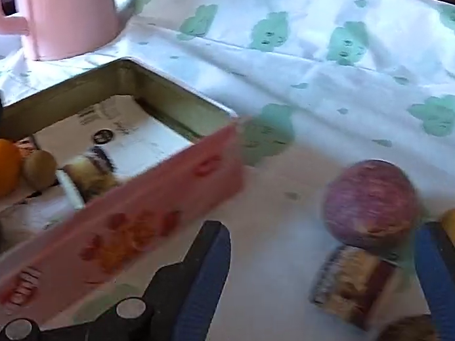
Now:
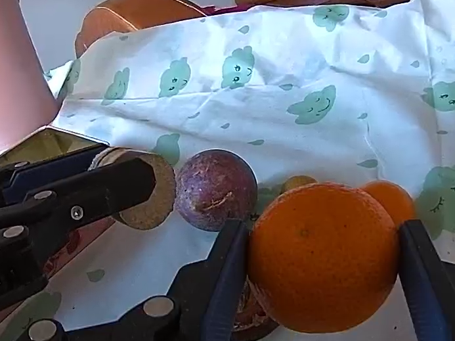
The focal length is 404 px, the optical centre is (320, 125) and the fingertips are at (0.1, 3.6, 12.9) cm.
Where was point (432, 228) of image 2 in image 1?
out of view
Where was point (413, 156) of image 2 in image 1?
out of view
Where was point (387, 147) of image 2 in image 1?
out of view
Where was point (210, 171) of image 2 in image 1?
[389, 193]
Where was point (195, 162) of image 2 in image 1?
[369, 175]
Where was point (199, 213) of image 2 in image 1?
[367, 236]
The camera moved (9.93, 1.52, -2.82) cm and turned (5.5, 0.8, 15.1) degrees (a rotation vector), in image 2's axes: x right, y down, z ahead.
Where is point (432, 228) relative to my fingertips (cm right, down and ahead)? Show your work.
Match in image 1: out of view, so can't triangulate
Depth ≈ 19.6 cm
Right of the camera ≈ 5.7 cm
Down from the camera ≈ 5.3 cm
Offset = (right, down, depth) - fingertips = (5.7, 5.3, 19.6) - (0.1, 3.6, 12.9) = (5.6, 1.7, 6.7) cm
Would the fingertips close on that exact spot? no
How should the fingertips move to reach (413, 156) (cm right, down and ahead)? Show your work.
Match in image 1: out of view, so can't triangulate
Depth ≈ 25.6 cm
Right of the camera ≈ 6.1 cm
Down from the camera ≈ 2.0 cm
Offset = (right, down, depth) - fingertips = (6.1, 2.0, 25.6) - (0.1, 3.6, 12.9) = (6.0, -1.6, 12.7) cm
Would the fingertips close on that exact spot? no
